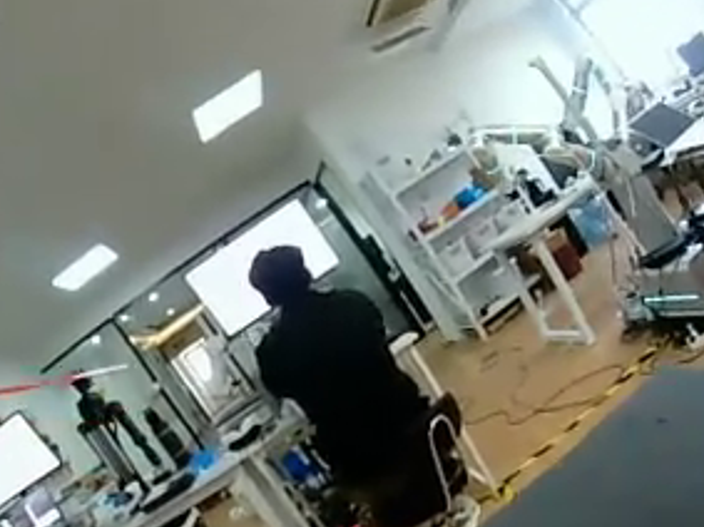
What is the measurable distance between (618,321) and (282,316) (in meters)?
2.168

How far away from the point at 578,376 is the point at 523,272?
219.2cm

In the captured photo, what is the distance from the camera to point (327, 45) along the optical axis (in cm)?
388.7

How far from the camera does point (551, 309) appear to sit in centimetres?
385.9

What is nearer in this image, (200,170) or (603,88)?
(603,88)

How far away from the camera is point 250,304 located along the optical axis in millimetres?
2284

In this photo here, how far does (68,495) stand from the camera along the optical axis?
163.56 inches

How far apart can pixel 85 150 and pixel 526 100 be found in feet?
14.037

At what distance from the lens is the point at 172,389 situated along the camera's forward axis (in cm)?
493.3

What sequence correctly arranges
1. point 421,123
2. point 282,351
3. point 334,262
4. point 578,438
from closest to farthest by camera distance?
point 282,351
point 578,438
point 334,262
point 421,123

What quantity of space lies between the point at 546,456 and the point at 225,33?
2763 mm

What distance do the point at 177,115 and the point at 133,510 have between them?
2619mm

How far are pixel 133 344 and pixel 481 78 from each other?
4.553 m

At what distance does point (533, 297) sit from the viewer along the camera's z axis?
181.93 inches

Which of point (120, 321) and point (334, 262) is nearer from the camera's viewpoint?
point (334, 262)

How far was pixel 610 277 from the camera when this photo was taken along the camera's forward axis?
3.715 metres

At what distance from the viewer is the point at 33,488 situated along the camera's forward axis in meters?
2.050

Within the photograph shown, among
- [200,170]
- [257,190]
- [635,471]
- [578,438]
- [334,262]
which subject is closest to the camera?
[635,471]

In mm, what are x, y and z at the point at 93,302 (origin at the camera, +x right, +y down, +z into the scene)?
(-2811, 347, 5255)

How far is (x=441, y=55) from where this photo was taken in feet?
16.972

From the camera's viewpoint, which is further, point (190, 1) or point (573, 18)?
point (573, 18)

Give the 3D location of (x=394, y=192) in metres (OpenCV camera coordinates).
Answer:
(0.384, -0.627, 4.598)

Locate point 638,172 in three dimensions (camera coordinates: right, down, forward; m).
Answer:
(1.521, -0.559, 2.456)
